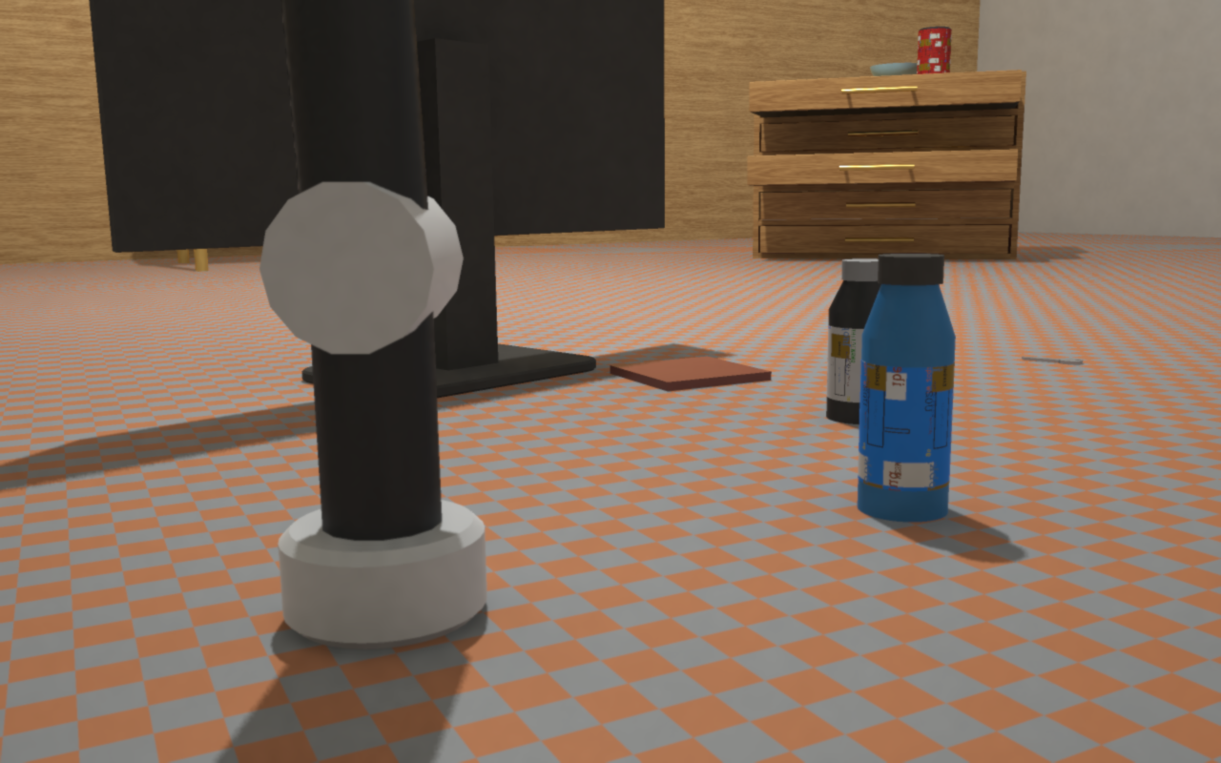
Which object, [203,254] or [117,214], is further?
[203,254]

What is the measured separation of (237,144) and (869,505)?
0.53 meters

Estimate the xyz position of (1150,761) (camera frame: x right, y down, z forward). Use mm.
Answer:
(146, 103, 285)

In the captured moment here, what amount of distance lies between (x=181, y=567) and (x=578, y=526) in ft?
0.57

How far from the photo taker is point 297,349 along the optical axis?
3.621ft

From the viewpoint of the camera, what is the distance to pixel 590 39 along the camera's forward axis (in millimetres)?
1003

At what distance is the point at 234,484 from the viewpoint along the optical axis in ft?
1.90

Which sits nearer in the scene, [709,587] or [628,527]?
[709,587]

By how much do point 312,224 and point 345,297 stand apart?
0.083ft

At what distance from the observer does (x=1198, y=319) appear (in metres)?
1.26

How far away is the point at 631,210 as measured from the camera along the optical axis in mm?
1068

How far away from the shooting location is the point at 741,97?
12.340 feet

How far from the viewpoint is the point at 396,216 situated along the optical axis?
34.0 cm

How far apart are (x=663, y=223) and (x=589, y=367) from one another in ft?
0.79

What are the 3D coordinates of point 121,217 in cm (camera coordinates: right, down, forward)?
(-33.1, -11.1, 71.4)

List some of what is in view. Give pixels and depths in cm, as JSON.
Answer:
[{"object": "key", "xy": [1059, 360], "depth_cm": 95.0}, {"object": "tile", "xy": [690, 373], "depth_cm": 87.7}]

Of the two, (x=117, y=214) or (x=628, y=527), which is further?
(x=117, y=214)

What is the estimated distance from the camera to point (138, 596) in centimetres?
41.5
